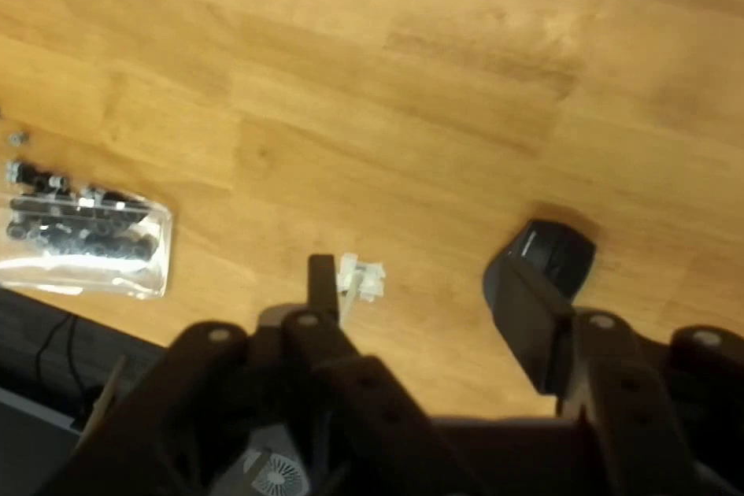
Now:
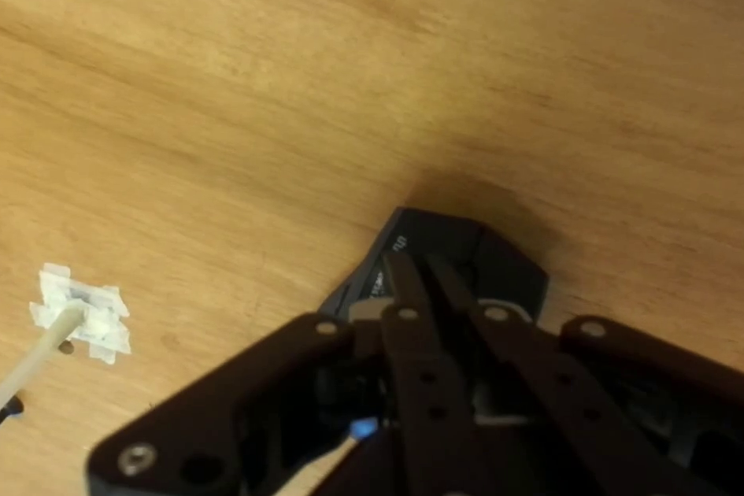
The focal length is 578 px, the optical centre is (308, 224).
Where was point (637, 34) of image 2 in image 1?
[624, 157]
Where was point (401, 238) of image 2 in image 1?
[533, 232]
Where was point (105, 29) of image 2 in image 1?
[395, 153]
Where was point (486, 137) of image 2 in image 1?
[564, 195]
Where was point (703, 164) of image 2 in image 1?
[654, 204]
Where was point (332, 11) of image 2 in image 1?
[499, 147]
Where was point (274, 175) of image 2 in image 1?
[467, 211]
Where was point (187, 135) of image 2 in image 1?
[428, 195]
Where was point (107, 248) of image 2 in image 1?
[379, 245]
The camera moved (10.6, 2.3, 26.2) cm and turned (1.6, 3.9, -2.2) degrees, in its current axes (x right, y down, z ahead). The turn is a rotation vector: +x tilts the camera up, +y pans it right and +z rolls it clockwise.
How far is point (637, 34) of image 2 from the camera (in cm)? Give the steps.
Match in image 1: (624, 157)
Lens distortion: small
With the camera's turn undone = (624, 157) rotated by (-1.6, -3.9, 2.2) degrees = (576, 186)
Disparity in y = 186 - 34 = 152 px
Pixels from centre = 186 - 224 = -38 px
Depth = (focal length × move down - pixels from centre × move ahead) / disparity = (578 × 2.3 - (-38) × 26.2) / 152 = (1329.4 - (-995.6)) / 152 = 2325 / 152 = 15.3 cm
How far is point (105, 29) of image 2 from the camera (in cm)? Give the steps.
Match in image 1: (395, 153)
Lens distortion: small
With the camera's turn undone = (395, 153) rotated by (-1.6, -3.9, 2.2) degrees = (357, 172)
Disparity in x = 357 - 105 = 252 px
Pixels from centre = 357 - 308 = 49 px
Depth = (focal length × move right - pixels from centre × move ahead) / disparity = (578 × 10.6 - 49 × 26.2) / 252 = (6126.8 - 1283.8) / 252 = 4843 / 252 = 19.2 cm
